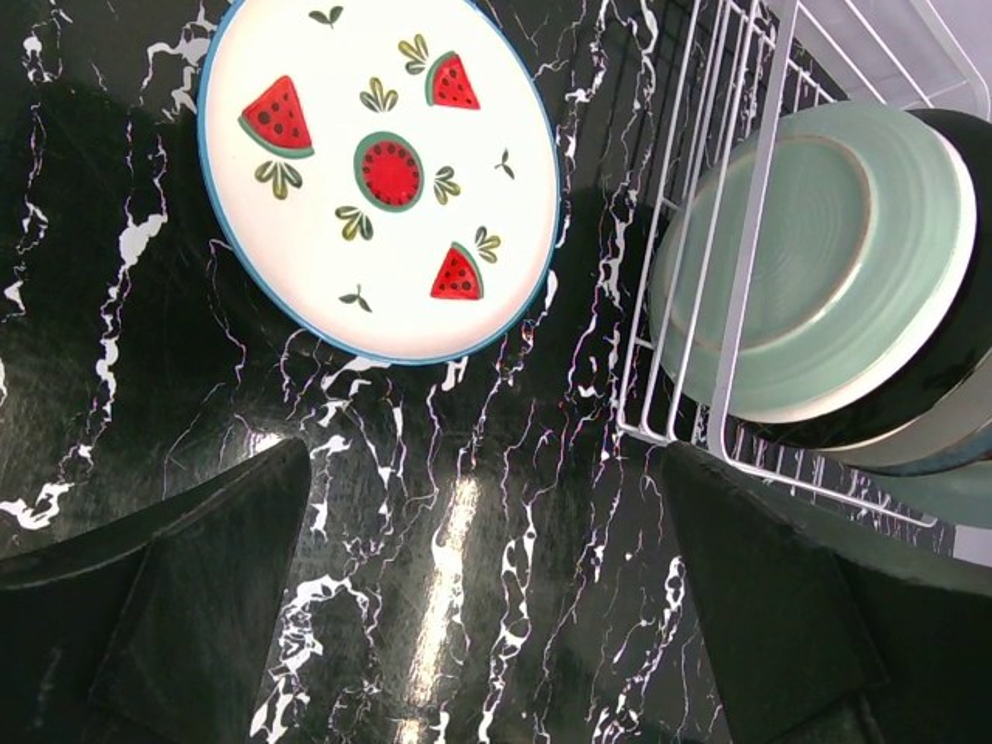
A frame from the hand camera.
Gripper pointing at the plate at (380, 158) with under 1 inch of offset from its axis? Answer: No
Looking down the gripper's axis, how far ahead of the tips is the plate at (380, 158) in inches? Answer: 8.2 inches
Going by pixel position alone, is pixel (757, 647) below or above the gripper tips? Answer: Below
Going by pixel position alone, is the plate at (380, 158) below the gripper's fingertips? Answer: No
